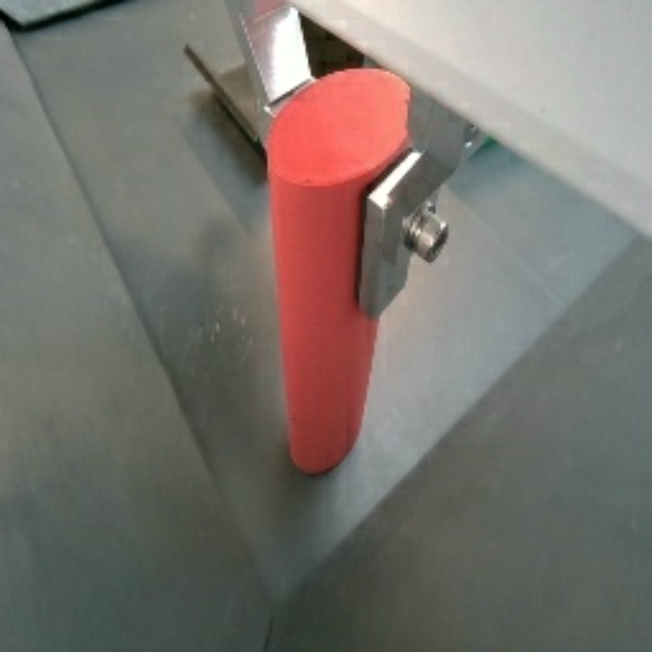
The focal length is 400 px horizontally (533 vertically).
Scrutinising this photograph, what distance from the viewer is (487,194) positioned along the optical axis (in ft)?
1.09

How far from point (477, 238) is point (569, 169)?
0.26 m

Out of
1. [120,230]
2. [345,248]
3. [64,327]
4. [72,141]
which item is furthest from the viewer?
[72,141]

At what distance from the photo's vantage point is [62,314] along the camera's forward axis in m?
0.21

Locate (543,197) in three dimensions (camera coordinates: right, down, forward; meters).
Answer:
(0.192, -0.082, 0.335)

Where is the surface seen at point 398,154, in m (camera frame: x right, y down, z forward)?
(0.023, -0.037, 0.114)

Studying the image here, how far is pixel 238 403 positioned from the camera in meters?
0.24

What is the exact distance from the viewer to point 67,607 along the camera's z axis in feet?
0.44

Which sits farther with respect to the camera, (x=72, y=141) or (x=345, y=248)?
(x=72, y=141)

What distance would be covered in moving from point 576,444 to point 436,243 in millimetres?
120

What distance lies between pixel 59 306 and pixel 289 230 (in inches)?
6.34

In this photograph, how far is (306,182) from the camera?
0.357 ft

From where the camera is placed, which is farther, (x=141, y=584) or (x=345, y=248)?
(x=141, y=584)

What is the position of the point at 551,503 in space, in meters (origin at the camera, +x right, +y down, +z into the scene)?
(0.094, 0.053, 0.158)

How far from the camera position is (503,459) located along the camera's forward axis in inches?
7.48

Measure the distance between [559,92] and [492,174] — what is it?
31.3cm

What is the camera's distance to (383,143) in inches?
4.50

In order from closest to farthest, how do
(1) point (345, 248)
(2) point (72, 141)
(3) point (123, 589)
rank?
(1) point (345, 248)
(3) point (123, 589)
(2) point (72, 141)

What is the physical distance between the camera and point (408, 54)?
3.16 inches

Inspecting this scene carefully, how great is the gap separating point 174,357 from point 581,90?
0.784 ft

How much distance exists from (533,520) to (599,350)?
0.11 meters

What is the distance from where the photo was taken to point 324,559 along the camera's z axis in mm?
206

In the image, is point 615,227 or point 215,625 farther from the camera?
point 615,227
